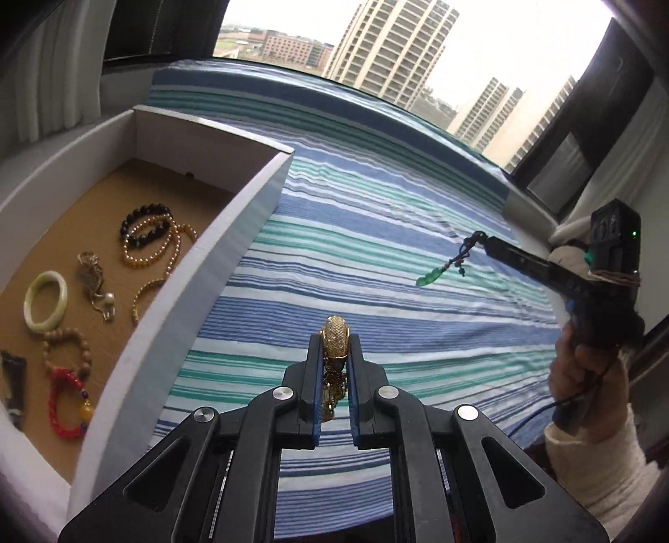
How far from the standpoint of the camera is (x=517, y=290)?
519 mm

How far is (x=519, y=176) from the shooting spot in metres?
0.873

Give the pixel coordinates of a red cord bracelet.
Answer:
(67, 401)

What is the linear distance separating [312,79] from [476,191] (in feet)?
2.128

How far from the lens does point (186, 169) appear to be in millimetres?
333

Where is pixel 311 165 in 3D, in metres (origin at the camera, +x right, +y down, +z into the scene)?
(-0.042, -0.222, 0.481)

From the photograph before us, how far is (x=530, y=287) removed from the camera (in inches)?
22.41

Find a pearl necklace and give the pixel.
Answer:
[177, 244]

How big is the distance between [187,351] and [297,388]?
17.2 centimetres

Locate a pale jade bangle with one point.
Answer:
(45,302)

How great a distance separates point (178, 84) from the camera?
410 mm

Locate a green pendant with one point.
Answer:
(431,278)

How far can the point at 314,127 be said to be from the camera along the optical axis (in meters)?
0.575

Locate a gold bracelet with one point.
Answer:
(335,341)

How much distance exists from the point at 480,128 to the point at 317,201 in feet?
2.620

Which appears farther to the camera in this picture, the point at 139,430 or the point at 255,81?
the point at 255,81

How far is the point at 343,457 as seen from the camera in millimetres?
200

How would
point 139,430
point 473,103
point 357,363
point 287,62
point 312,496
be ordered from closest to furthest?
point 357,363
point 139,430
point 312,496
point 287,62
point 473,103

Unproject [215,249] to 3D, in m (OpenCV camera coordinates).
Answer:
(-0.089, -0.021, 0.182)

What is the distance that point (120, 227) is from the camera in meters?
0.244

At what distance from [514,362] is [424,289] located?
23.5cm

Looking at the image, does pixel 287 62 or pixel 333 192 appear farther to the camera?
pixel 287 62

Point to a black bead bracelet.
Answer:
(144, 228)
